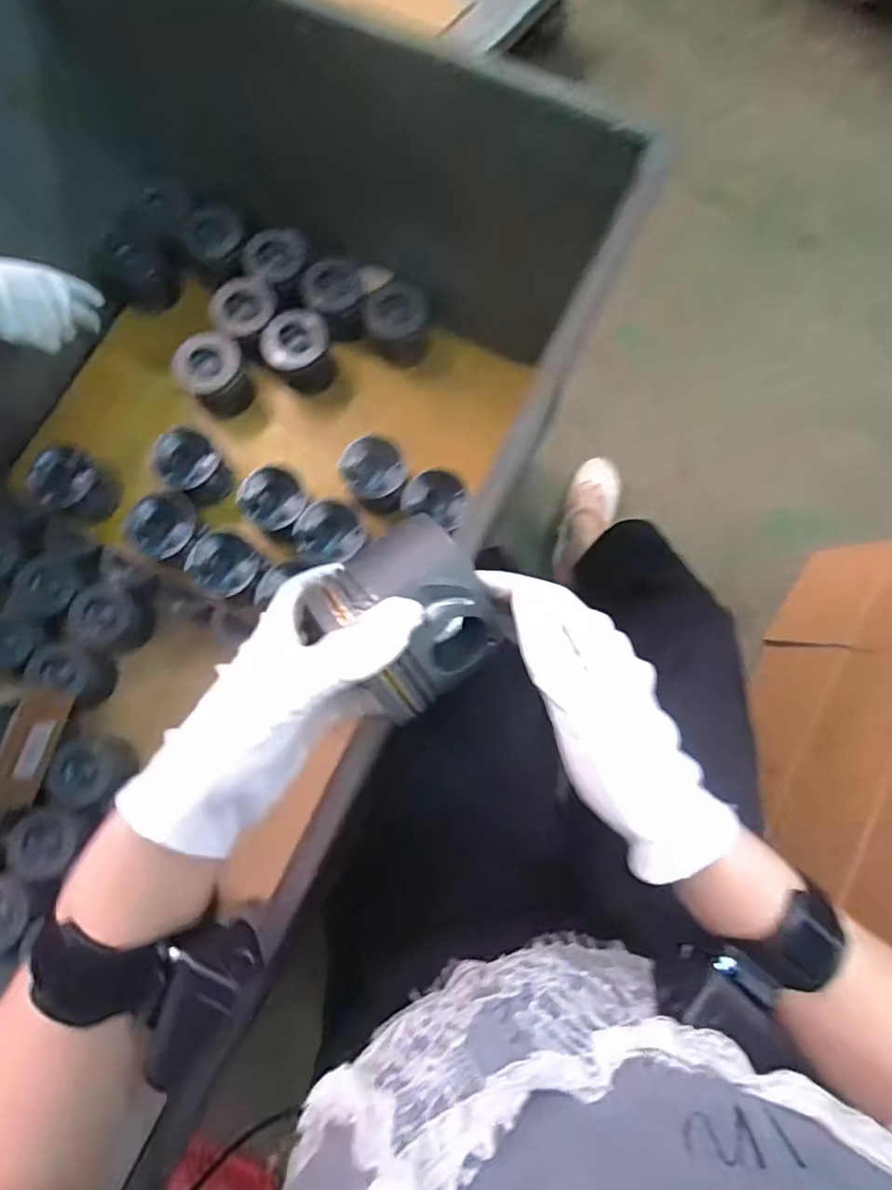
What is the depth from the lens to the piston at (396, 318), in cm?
84.4
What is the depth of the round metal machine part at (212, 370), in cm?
83.1
